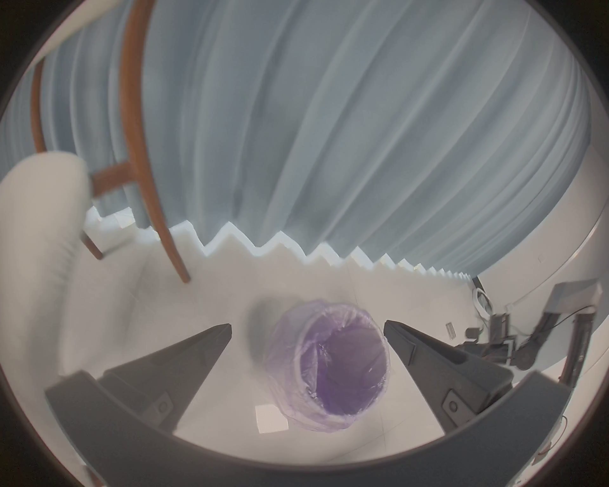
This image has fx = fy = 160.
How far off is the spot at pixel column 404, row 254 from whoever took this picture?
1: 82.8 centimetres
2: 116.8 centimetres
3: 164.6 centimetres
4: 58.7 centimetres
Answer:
1
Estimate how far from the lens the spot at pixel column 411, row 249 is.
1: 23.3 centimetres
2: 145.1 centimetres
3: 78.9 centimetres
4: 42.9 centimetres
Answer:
3
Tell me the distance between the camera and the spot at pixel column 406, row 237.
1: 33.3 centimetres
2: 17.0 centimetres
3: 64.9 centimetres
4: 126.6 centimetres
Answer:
3
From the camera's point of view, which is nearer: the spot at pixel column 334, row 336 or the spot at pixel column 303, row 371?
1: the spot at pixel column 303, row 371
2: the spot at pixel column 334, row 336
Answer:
1
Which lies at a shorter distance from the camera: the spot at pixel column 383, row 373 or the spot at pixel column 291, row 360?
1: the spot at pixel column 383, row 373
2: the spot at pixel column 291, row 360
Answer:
2
